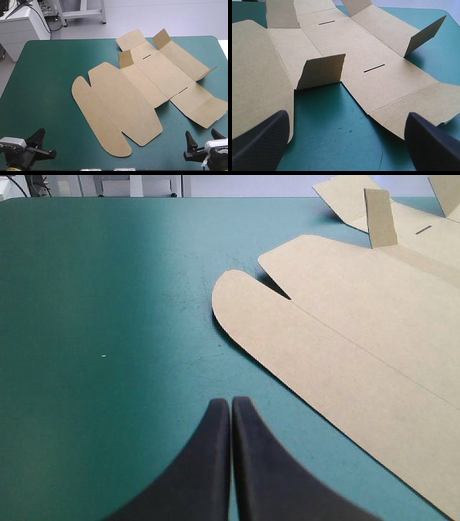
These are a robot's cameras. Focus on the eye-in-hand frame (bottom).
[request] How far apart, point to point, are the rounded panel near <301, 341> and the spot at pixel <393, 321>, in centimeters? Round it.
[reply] 13 cm
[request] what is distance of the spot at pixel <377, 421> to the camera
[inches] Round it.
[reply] 13 in
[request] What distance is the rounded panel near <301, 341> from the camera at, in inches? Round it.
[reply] 16 in
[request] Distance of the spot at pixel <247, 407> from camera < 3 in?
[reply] nope
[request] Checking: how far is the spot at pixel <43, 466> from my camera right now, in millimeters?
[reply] 277 mm
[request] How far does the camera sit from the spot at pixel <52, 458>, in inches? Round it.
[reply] 11 in
